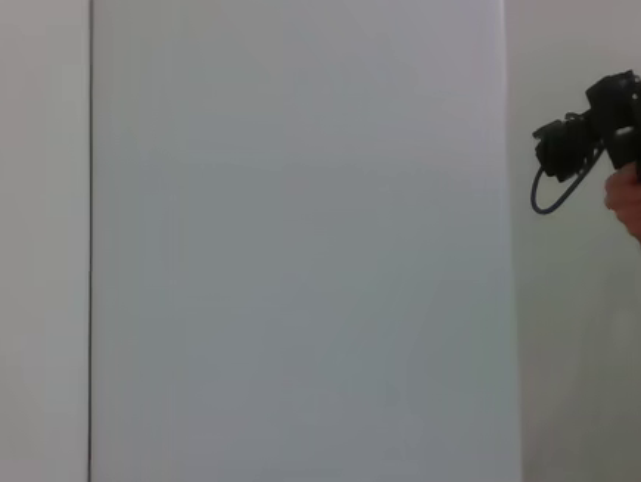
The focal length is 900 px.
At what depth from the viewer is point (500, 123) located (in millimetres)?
742

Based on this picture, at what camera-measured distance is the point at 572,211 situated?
1602 millimetres

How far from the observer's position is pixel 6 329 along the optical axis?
2.228 ft

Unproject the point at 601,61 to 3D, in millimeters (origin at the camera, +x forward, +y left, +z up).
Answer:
(1613, -509, 326)

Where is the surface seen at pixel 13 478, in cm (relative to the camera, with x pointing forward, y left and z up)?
(67.6, 22.5, -17.5)

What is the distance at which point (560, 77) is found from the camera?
1.627 metres

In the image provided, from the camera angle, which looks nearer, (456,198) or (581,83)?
(456,198)

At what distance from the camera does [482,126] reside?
0.746 meters

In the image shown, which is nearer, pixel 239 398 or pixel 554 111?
pixel 239 398

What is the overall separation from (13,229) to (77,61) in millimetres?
183

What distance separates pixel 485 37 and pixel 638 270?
0.944 metres

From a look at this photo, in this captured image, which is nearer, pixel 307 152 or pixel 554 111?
pixel 307 152

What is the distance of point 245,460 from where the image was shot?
29.74 inches

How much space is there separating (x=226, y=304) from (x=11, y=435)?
196 millimetres

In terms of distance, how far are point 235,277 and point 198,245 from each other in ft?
0.142

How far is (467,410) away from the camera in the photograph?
2.382 feet

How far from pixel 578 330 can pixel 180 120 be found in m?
1.009

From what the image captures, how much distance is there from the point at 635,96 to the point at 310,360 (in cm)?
41.3

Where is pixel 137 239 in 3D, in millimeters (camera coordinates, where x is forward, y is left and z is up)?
(790, 158, 1)

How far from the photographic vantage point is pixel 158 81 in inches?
31.66

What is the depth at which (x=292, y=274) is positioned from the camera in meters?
0.762
